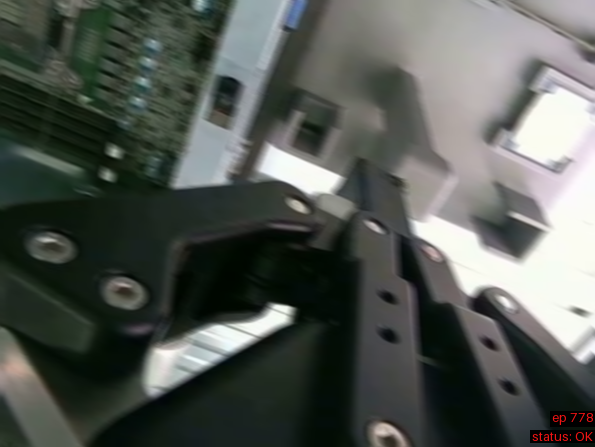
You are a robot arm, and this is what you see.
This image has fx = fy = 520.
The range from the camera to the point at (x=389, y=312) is nine centimetres.
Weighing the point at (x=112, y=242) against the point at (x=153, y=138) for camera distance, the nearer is the point at (x=112, y=242).
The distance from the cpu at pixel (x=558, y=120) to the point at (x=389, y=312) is thirty centimetres.
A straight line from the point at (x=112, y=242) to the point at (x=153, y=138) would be thirty-one centimetres long.
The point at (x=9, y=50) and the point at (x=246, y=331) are twenty-nine centimetres apart.
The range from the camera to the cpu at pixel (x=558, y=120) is thirty-three centimetres.
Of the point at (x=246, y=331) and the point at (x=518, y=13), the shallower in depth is the point at (x=518, y=13).
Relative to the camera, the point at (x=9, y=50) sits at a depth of thirty-four centimetres.
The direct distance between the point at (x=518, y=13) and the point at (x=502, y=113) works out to seven centimetres.
